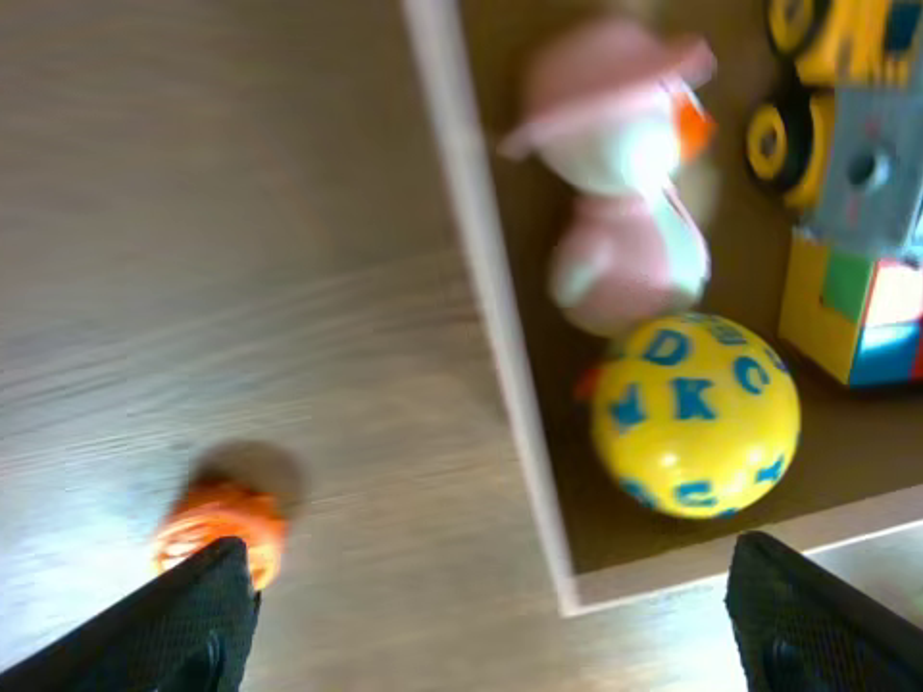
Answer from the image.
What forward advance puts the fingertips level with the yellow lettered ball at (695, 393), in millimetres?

approximately 86 millimetres

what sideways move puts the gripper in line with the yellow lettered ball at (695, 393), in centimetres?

right by 5.8 centimetres

